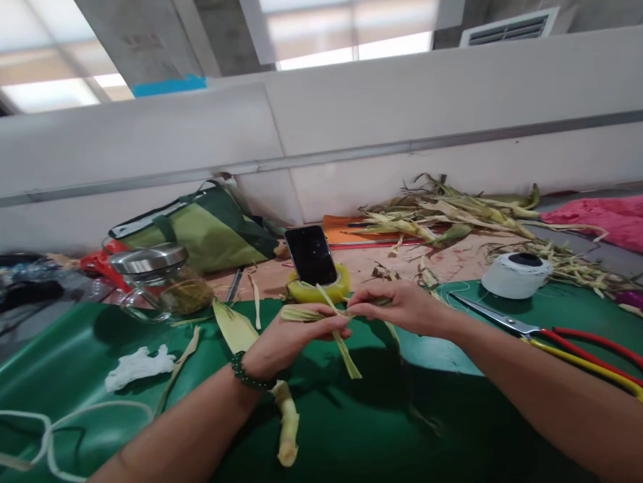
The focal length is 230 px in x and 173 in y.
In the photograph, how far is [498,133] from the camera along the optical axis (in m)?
0.609

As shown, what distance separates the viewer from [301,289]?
415 mm

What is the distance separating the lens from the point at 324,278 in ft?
1.411

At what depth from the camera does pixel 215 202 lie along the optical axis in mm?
509

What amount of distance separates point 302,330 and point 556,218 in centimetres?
74.1

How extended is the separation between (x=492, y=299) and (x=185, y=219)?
0.604 metres

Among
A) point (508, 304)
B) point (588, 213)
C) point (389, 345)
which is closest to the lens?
point (389, 345)

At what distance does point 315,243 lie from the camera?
0.427 m

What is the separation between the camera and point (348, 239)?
2.032ft

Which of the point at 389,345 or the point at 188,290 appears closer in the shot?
the point at 389,345

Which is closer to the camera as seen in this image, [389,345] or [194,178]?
[389,345]

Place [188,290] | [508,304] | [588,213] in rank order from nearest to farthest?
[508,304]
[188,290]
[588,213]

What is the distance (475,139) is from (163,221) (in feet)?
2.592

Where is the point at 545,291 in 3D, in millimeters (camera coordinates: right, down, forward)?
(387, 115, 386)

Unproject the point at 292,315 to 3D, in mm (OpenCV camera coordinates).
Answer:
(-35, 116, 261)

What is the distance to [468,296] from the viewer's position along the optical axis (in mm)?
396

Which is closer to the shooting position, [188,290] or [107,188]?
[188,290]

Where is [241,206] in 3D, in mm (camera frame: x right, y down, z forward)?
(-237, -133, 666)

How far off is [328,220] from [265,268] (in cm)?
31.2

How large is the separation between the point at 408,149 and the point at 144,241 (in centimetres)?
66.8

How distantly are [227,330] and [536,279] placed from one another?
499mm

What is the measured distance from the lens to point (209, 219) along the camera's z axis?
47.7cm

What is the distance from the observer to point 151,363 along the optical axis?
1.076 ft
